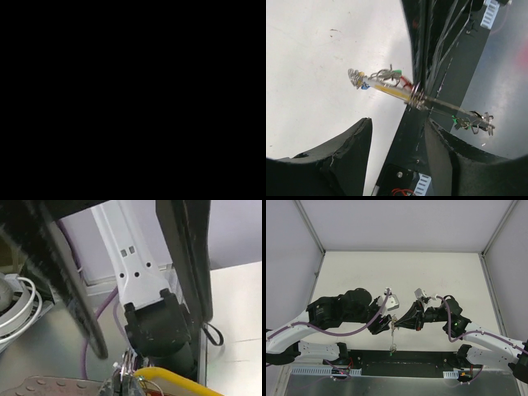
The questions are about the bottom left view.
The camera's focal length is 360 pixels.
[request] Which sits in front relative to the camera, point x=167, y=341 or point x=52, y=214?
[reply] point x=52, y=214
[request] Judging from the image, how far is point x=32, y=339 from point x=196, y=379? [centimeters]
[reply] 38.3cm
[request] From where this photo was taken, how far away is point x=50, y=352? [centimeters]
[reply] 69.2cm
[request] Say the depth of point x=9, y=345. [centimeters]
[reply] 75.2cm
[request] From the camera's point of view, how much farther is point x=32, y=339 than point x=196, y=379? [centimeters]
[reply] 23.5cm
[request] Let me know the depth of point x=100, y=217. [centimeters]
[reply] 44.4cm
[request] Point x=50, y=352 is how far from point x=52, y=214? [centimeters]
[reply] 54.1cm
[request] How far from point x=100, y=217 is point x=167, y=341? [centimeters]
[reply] 17.2cm
